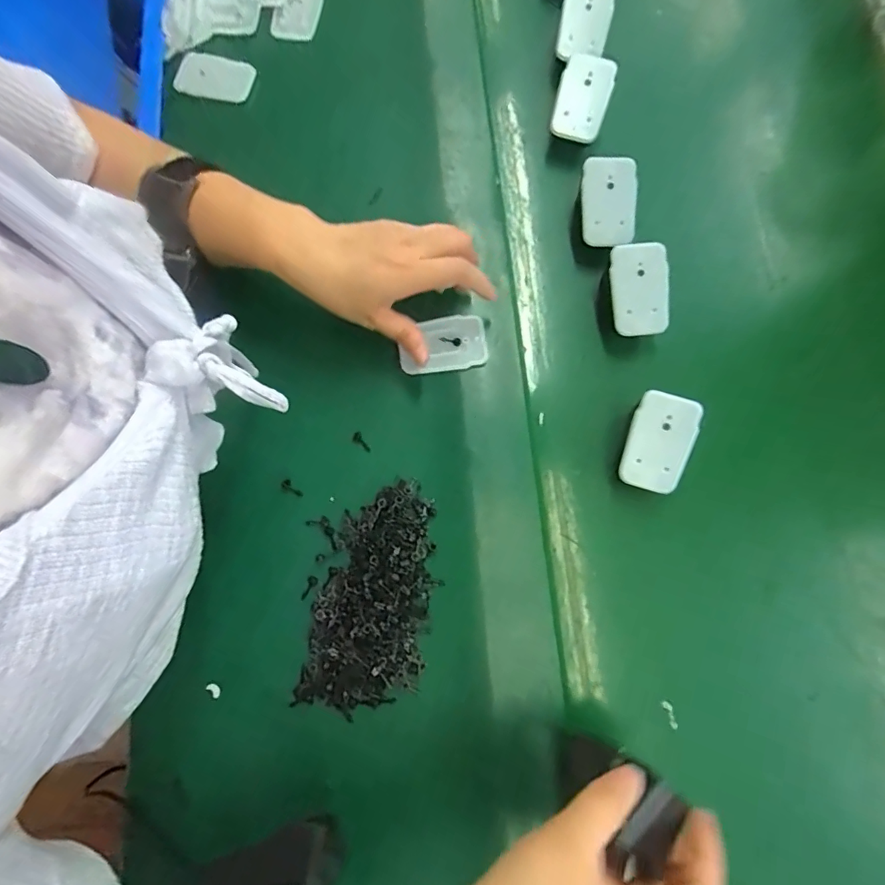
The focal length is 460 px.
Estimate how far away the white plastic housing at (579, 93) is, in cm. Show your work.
Opposite edges: (594, 55), (572, 141)
Physical size ~ 7.8 cm
Size in pixels = sqrt((594 - 572)**2 + (141 - 55)**2) = 89 px
Distance from the camera = focal length * physical size / size in pixels = 460 * 7.8 / 89 = 40.3 cm
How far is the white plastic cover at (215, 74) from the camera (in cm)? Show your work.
Opposite edges: (177, 69), (252, 88)
Physical size ~ 7.1 cm
Size in pixels = sqrt((252 - 177)**2 + (88 - 69)**2) = 77 px
Distance from the camera = focal length * physical size / size in pixels = 460 * 7.1 / 77 = 42.4 cm
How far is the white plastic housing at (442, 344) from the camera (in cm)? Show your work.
Opposite edges: (398, 350), (486, 339)
Physical size ~ 7.0 cm
Size in pixels = sqrt((486 - 398)**2 + (350 - 339)**2) = 89 px
Distance from the camera = focal length * physical size / size in pixels = 460 * 7.0 / 89 = 36.2 cm
